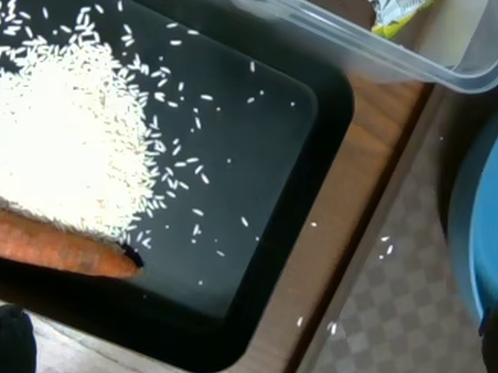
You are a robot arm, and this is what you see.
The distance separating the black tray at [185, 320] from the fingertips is 0.223m.
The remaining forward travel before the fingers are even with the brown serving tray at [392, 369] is 0.159m.
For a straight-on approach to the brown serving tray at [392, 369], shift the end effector 0.091m right and 0.197m down.
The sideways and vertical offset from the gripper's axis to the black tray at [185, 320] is 0.042m left and 0.153m down.
